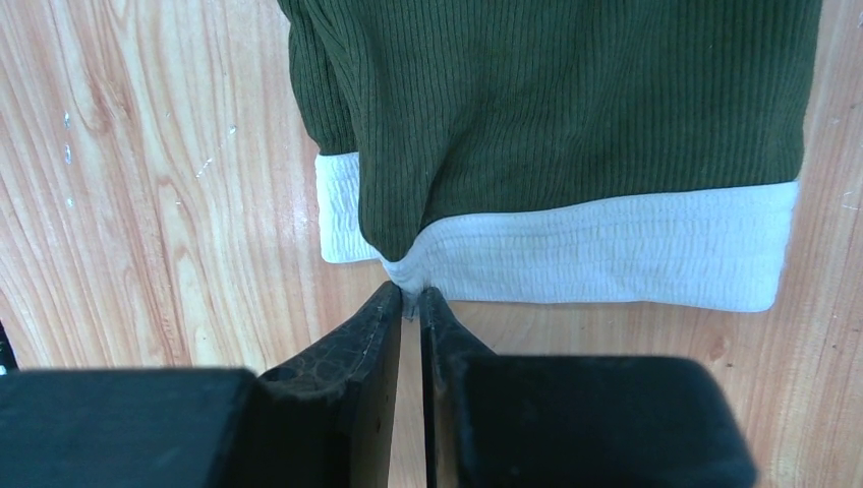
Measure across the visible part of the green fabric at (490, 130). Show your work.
Real span ≈ 14.0 cm
Edge pixels: (308, 130), (801, 130)
Span in pixels = 801 − 308 = 493 px
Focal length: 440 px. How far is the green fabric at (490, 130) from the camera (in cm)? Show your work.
Distance from the camera = focal length × real span / span in pixels = 440 × 14.0 / 493 = 12.5 cm
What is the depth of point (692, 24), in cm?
11.4
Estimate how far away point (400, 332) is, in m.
0.146
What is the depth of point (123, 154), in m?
0.141
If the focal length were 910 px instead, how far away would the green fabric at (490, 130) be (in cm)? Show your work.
Distance from the camera = focal length × real span / span in pixels = 910 × 14.0 / 493 = 25.8 cm
